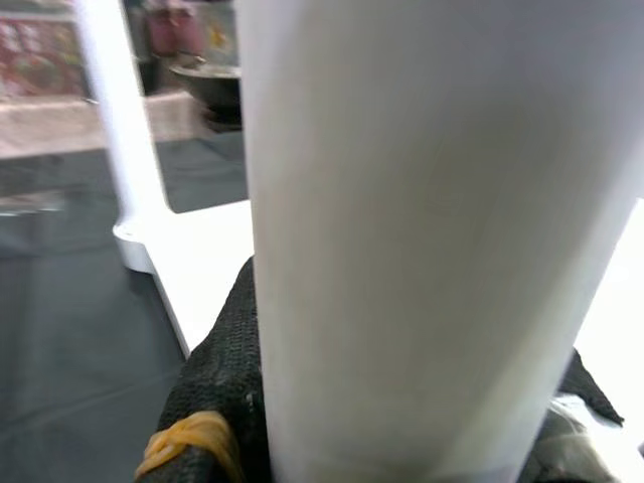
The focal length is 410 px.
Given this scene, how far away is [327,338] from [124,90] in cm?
28.0

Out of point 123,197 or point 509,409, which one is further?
point 123,197

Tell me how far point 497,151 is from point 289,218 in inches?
1.07

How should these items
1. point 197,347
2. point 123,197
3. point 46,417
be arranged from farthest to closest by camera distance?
1. point 123,197
2. point 46,417
3. point 197,347

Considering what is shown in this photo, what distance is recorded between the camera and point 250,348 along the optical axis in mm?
66

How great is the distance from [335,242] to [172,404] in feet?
0.120

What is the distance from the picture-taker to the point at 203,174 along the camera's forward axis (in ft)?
1.696

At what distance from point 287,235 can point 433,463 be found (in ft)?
0.141

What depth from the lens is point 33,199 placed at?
44.3 cm

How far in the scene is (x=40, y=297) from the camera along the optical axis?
0.292 metres

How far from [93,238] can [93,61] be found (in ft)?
0.552

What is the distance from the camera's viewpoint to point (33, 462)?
0.186m

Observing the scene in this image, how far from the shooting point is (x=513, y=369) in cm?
5.7

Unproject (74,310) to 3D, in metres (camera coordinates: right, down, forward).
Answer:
(-0.171, 0.052, 0.281)

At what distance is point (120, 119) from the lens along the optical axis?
0.278 metres

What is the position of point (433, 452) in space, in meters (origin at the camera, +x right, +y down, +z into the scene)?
(0.017, 0.034, 0.063)

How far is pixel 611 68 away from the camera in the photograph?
42 millimetres

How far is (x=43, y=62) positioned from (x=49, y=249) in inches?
31.72

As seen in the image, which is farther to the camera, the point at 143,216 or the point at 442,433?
the point at 143,216

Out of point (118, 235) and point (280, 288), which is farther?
point (118, 235)

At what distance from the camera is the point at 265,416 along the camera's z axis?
0.065 metres

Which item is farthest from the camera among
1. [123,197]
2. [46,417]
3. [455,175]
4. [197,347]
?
[123,197]

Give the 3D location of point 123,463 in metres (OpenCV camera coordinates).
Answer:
(-0.092, 0.105, 0.187)
